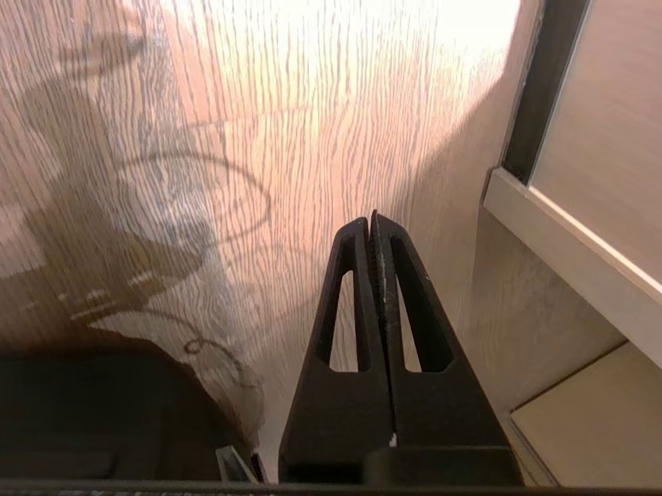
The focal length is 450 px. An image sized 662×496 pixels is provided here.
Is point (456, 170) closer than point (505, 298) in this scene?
Yes

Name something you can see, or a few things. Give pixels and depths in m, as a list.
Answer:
- floor [334,63]: 0.423 m

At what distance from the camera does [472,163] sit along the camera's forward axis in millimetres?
575

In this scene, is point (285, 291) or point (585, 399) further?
point (585, 399)

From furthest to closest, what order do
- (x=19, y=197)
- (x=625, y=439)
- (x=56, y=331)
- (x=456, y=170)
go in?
(x=625, y=439), (x=456, y=170), (x=56, y=331), (x=19, y=197)

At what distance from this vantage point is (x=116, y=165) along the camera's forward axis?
40.6 centimetres

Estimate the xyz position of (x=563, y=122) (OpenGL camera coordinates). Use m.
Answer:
(0.251, 0.136, -0.479)

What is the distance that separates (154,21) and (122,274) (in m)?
0.26

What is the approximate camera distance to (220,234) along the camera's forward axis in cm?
49.4

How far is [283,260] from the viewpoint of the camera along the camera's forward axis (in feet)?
1.81

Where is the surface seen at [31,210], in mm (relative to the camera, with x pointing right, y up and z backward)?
(-273, 34, -403)

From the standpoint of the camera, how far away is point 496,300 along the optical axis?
0.80m

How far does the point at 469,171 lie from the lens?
58.4cm

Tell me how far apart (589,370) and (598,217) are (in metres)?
0.89

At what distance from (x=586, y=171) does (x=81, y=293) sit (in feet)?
1.81

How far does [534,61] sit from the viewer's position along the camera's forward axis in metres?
0.50

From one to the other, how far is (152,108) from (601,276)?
467 millimetres

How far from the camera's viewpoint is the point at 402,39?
1.425 feet
